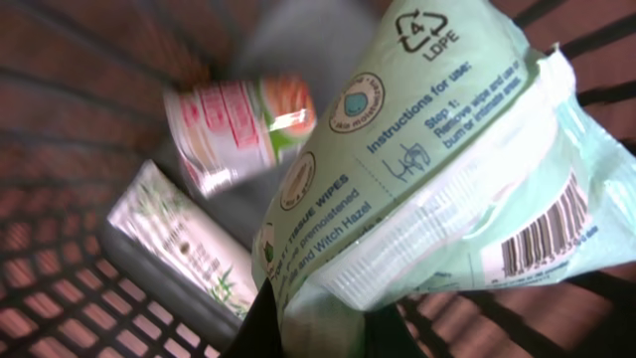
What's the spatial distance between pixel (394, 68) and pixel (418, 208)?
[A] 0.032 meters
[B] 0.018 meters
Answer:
A
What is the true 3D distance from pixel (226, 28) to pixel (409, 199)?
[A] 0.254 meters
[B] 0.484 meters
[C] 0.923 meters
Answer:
A
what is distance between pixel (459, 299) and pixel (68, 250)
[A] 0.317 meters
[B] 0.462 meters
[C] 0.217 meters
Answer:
A
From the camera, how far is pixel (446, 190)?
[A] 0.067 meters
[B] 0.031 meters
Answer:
A
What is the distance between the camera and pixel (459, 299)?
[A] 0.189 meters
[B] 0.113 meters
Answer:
A
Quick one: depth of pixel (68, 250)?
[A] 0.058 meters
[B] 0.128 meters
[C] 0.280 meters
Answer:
C
